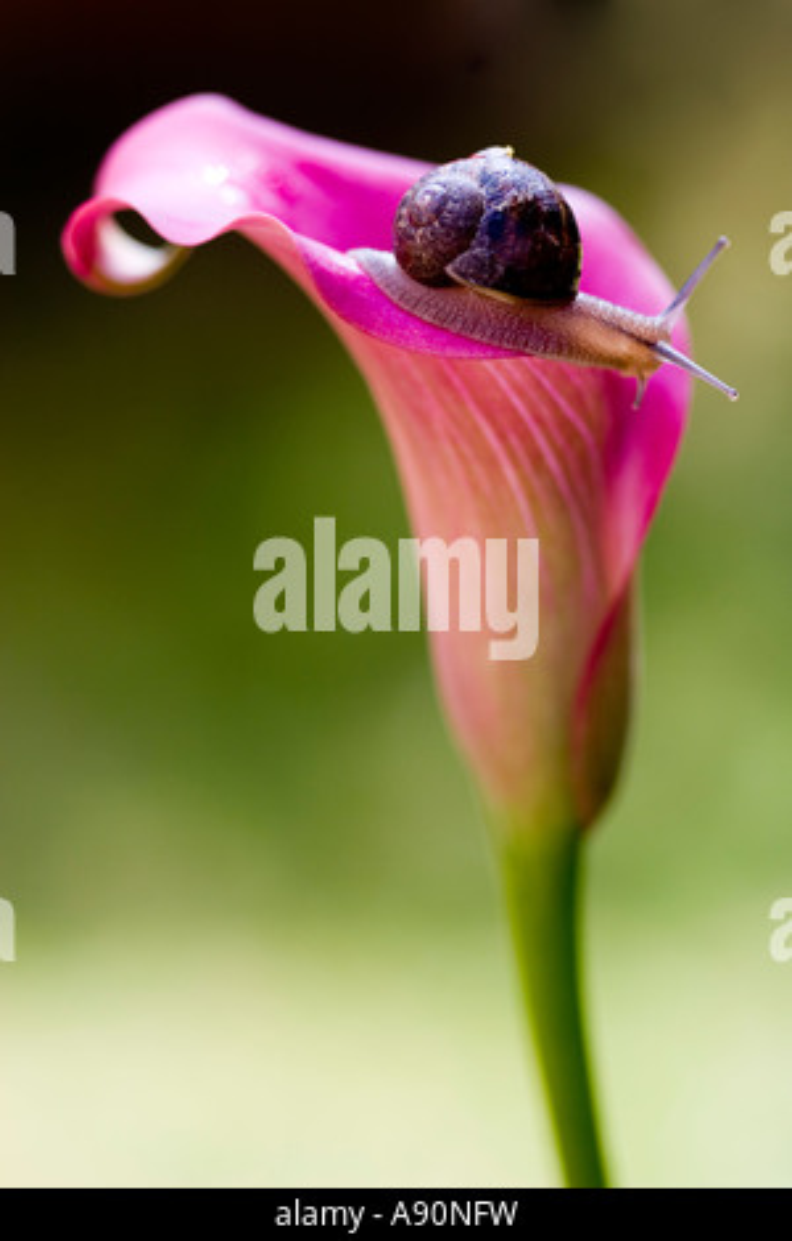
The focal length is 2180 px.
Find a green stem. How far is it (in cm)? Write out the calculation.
Pixel: (555, 988)
Endpoints: (534, 833), (582, 1186)
Apparent span = √((582 - 534)² + (1186 - 833)²) = 356 px
True span ≈ 4.9 cm
Distance from the camera = focal length × true span / apparent span = 2180 × 4.9 / 356 = 30.0 cm
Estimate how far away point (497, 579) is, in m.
0.29
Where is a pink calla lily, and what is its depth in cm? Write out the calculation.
Pixel: (460, 484)
Endpoints: (231, 104), (603, 1181)
Apparent span = √((603 - 231)² + (1181 - 104)²) = 1139 px
True span ≈ 15.2 cm
Distance from the camera = focal length × true span / apparent span = 2180 × 15.2 / 1139 = 29.1 cm
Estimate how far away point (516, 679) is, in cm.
29.7
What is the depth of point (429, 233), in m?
0.27
